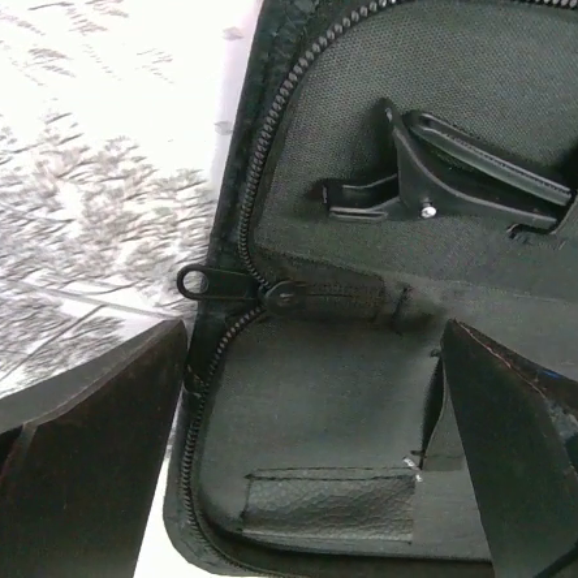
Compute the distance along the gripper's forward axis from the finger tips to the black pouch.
Around 2.8 cm to go.
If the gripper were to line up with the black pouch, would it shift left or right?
Easy: right.
